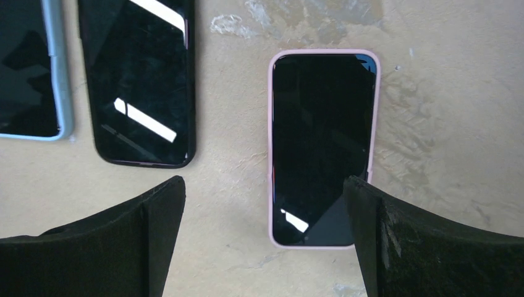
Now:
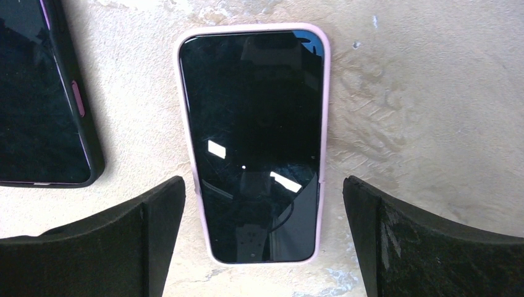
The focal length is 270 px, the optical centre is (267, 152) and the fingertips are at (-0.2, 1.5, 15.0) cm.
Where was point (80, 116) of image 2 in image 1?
[190, 110]
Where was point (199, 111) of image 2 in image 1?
[280, 110]
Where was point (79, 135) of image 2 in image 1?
[187, 124]
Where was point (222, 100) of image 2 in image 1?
[298, 103]
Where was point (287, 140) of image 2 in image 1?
[344, 136]
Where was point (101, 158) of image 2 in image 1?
[195, 146]
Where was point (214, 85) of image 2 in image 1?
[294, 92]
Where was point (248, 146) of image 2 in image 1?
[313, 139]
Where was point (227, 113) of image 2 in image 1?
[301, 114]
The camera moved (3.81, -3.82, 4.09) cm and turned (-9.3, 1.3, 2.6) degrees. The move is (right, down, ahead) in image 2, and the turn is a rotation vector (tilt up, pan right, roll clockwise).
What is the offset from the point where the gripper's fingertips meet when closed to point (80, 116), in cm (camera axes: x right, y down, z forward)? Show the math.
Match in image 1: (190, 110)
Lens distortion: small
Without the rotation = (190, 110) rotated by (9.3, -1.3, -2.6) degrees = (177, 67)
Shift in x = 177 - 80 = 97 px
Pixels from centre = 177 - 267 = -90 px
Depth = (focal length * move right - pixels from centre * move ahead) / shift = (270 * 3.81 - (-90) * 4.09) / 97 = (1028.7 - (-368.1)) / 97 = 1396.8 / 97 = 14.4 cm
Right of the camera = (x - centre x) * depth / focal length = (80 - 267) * 14.4 / 270 = -10.0 cm
Down from the camera = (y - centre y) * depth / focal length = (116 - 152) * 14.4 / 270 = -1.9 cm
Offset = (right, down, depth) - fingertips = (-10.0, -1.9, 14.4) - (-0.2, 1.5, 15.0) = (-9.8, -3.4, -0.6) cm
If I closed now, would that point be between the fingertips? no
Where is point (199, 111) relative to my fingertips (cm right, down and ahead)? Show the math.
Match in image 1: (280, 110)
Lens distortion: small
Without the rotation = (280, 110) rotated by (9.3, -1.3, -2.6) degrees = (271, 63)
Shift in x = 271 - 199 = 72 px
Pixels from centre = 271 - 267 = 4 px
Depth = (focal length * move right - pixels from centre * move ahead) / shift = (270 * 3.81 - 4 * 4.09) / 72 = (1028.7 - 16.36) / 72 = 1012.34 / 72 = 14.1 cm
Right of the camera = (x - centre x) * depth / focal length = (199 - 267) * 14.1 / 270 = -3.6 cm
Down from the camera = (y - centre y) * depth / focal length = (111 - 152) * 14.1 / 270 = -2.1 cm
Offset = (right, down, depth) - fingertips = (-3.6, -2.1, 14.1) - (-0.2, 1.5, 15.0) = (-3.4, -3.6, -0.9) cm
If I closed now, would that point be between the fingertips? no
